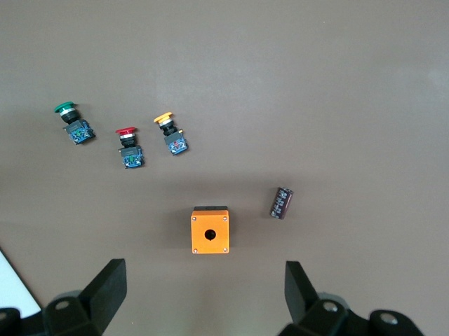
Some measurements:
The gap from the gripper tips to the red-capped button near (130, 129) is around 0.421 m.
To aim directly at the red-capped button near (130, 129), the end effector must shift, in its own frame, up.
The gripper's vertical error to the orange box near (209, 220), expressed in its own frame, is 0.080 m down.
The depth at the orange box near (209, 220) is 0.519 m.
